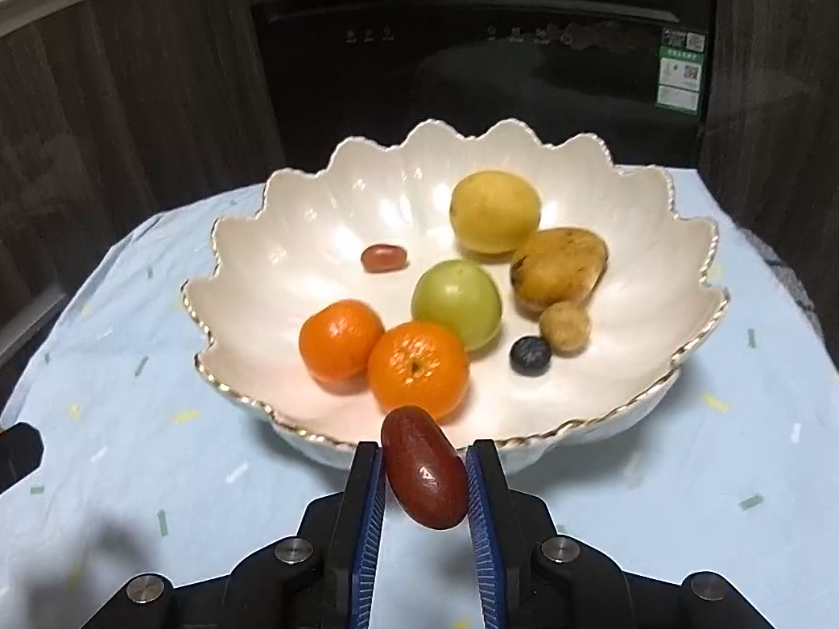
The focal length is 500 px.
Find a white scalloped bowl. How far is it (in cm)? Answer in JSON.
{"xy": [284, 262], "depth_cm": 30.8}
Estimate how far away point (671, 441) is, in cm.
21.4
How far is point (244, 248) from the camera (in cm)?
28.9
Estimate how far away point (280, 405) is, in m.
0.219
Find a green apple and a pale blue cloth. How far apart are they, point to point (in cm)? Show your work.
Green apple: pixel (454, 295), depth ~ 24.2 cm
Pale blue cloth: pixel (754, 477), depth ~ 18.9 cm
Gap in the image plane ~ 16.5 cm
Depth gap = 24.2 - 18.9 = 5.3 cm
Straight-line distance = sqrt(gap in the image plane**2 + depth gap**2) = sqrt(16.5**2 + 5.3**2) = 17.3 cm
